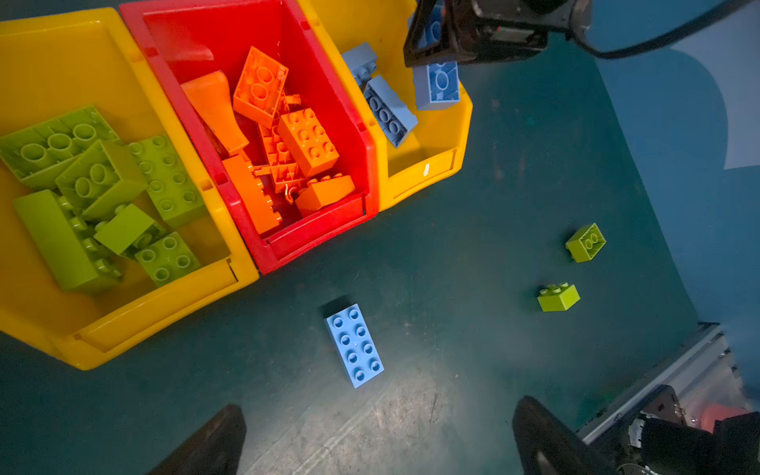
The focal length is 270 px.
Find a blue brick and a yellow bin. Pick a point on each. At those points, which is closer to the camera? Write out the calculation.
Blue brick: at (346, 325), depth ~ 24.0 cm
Yellow bin: at (75, 63), depth ~ 17.3 cm
Compare the depths: 17.3 < 24.0
Closer to the camera: yellow bin
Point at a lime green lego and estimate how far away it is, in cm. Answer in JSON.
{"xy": [172, 192], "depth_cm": 20.7}
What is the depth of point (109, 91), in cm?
19.5
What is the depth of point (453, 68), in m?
0.222
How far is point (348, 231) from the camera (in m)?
0.276
